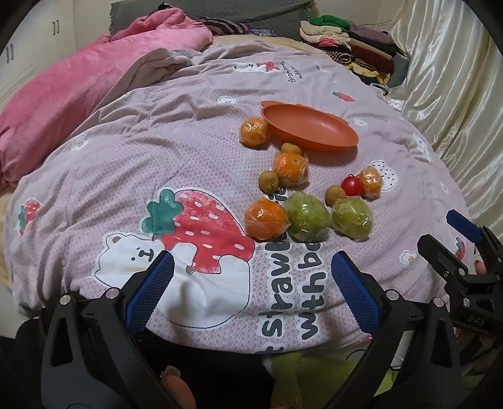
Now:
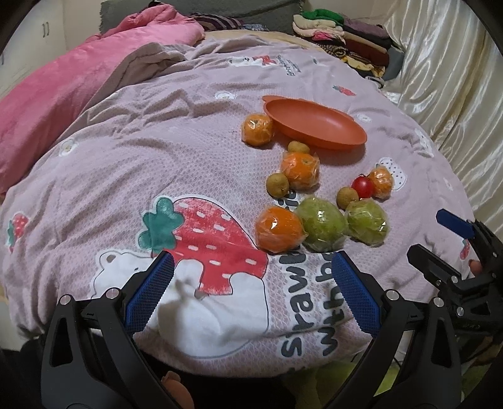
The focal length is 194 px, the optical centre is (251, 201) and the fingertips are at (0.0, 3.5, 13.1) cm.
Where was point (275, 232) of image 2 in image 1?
[260, 220]
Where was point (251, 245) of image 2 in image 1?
[241, 233]
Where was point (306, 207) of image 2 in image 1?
[292, 201]
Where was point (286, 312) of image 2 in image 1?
[266, 291]
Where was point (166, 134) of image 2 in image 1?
[171, 134]
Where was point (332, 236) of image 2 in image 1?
[314, 227]
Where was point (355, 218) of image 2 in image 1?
[339, 213]
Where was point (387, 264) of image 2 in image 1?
[371, 258]
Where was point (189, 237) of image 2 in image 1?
[187, 223]
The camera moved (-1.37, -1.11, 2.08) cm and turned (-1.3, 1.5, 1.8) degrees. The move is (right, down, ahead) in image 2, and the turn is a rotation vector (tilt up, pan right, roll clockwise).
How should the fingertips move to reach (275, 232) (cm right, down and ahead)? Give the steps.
In image 1: (260, 220)
Lens distortion: small
Corrected for the turn = (260, 220) rotated by (1.3, -1.5, -1.8) degrees = (255, 215)
Parallax in x = 255 - 275 = -20 px
Pixels from centre = 255 - 251 = 4 px
Depth = (focal length × move right - pixels from centre × move ahead) / parallax = (194 × (-1.37) - 4 × 2.08) / (-20) = (-265.78 - 8.32) / (-20) = -274.1 / (-20) = 13.7 cm
Right of the camera = (x - centre x) × depth / focal length = (275 - 251) × 13.7 / 194 = 1.7 cm
Down from the camera = (y - centre y) × depth / focal length = (232 - 201) × 13.7 / 194 = 2.2 cm
Offset = (right, down, depth) - fingertips = (1.7, 2.2, 13.7) - (0.0, 3.5, 13.1) = (1.7, -1.3, 0.6) cm
Between the fingers? maybe
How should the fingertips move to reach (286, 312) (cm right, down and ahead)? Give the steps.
In image 1: (266, 291)
Lens distortion: too large to triangulate
Depth ≈ 11.4 cm
Right of the camera ≈ 2.4 cm
Down from the camera ≈ 7.5 cm
Offset = (right, down, depth) - fingertips = (2.4, 7.5, 11.4) - (0.0, 3.5, 13.1) = (2.4, 4.0, -1.7) cm
Between the fingers? no
